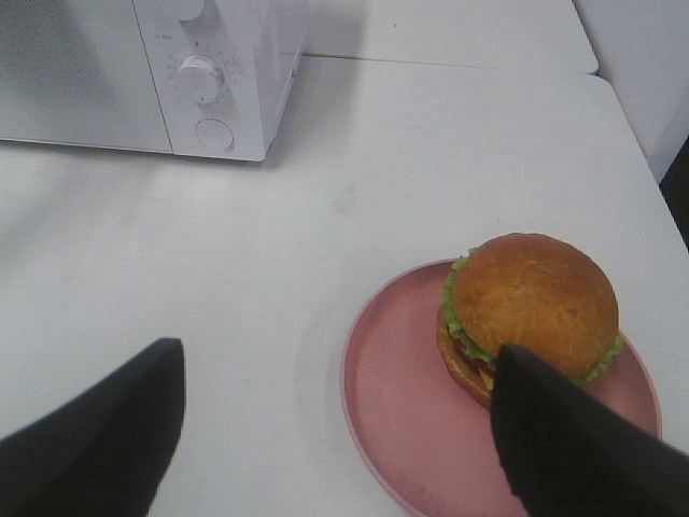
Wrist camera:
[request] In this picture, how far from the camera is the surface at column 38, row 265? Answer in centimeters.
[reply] It's 46.1 centimeters away.
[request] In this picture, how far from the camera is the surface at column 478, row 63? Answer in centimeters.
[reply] It's 69.8 centimeters away.
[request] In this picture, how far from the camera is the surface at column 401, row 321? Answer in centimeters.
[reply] It's 41.6 centimeters away.
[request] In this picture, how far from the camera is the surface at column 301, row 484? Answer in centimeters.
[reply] It's 34.2 centimeters away.
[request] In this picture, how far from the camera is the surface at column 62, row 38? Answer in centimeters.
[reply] It's 45.7 centimeters away.
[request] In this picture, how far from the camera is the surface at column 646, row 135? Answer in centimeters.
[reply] It's 58.9 centimeters away.
